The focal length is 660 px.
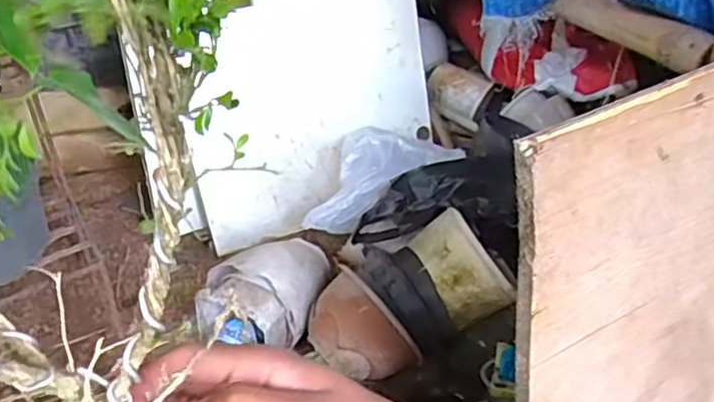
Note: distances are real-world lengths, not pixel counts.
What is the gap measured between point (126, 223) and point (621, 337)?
1142mm

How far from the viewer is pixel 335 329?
1.076m

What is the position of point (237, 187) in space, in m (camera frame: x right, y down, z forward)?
(-0.257, -0.028, 1.391)

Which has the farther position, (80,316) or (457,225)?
(80,316)

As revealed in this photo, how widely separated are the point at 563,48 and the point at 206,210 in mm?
856

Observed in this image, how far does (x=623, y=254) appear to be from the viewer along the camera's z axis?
0.663 m

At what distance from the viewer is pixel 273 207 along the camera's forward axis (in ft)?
4.710

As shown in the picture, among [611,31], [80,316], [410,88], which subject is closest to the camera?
[611,31]

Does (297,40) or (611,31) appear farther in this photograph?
(297,40)

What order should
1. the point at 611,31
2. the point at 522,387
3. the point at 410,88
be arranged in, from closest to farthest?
1. the point at 522,387
2. the point at 611,31
3. the point at 410,88

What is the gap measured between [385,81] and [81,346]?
2.812ft

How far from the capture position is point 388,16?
145.9 cm

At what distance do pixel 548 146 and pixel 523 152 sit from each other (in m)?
0.020

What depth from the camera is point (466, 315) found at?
1137mm

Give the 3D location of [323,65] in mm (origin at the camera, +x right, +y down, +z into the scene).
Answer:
(-76, -292, 1427)

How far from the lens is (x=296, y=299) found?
3.749 feet

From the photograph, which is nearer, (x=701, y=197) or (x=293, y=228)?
(x=701, y=197)

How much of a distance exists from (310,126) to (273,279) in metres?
0.436

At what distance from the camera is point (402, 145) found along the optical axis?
4.478 ft

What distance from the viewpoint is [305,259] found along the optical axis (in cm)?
120.1

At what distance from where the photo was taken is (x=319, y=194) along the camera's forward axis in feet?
4.843

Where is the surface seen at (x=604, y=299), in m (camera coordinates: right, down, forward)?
(0.248, 0.100, 0.665)

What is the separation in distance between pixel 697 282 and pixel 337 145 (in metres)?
0.846
